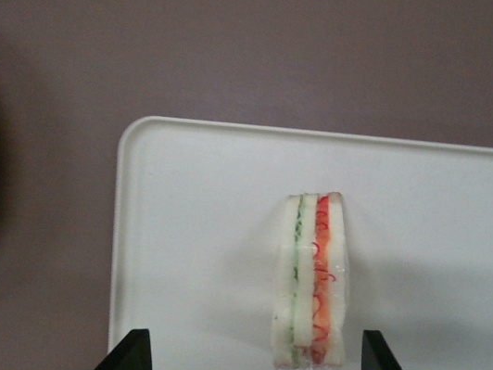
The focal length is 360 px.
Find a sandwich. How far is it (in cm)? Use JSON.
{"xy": [309, 280], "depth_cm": 26.5}
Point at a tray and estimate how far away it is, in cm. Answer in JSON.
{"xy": [191, 225], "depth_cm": 32.9}
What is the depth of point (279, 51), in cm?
31.0
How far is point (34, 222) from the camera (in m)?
0.346
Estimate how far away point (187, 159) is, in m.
0.323
